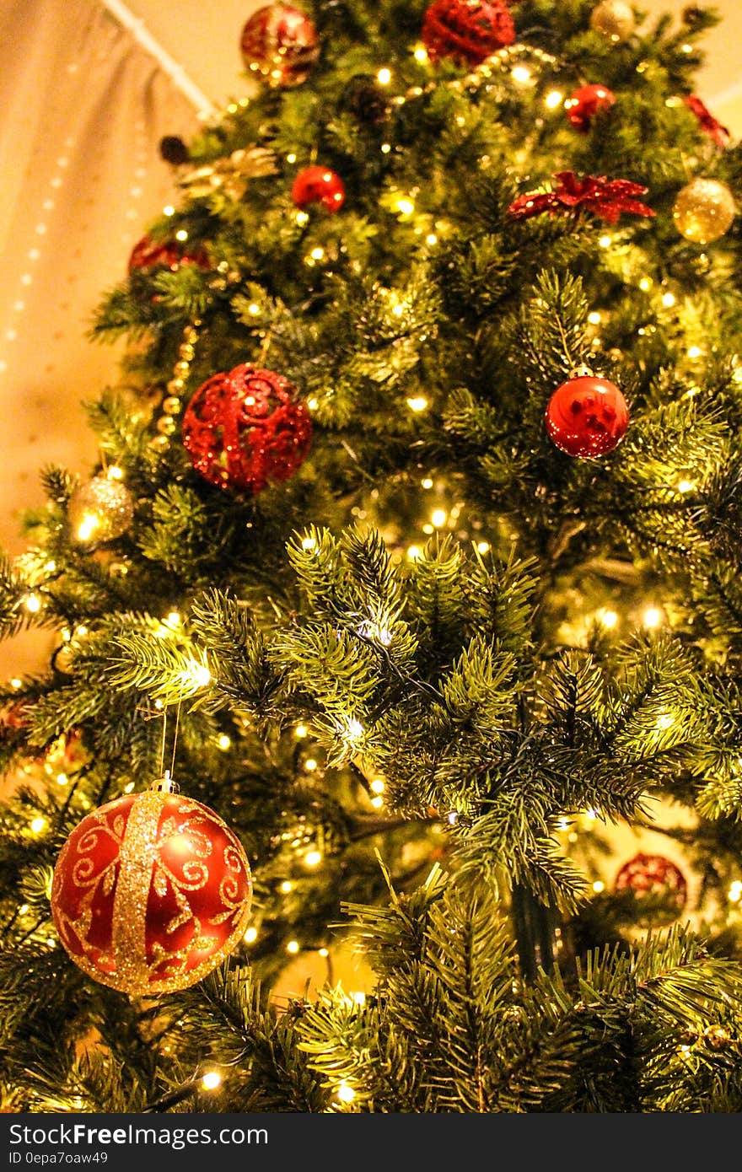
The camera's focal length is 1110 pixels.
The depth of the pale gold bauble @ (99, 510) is 0.907 m.
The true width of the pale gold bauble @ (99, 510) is 0.061 m.
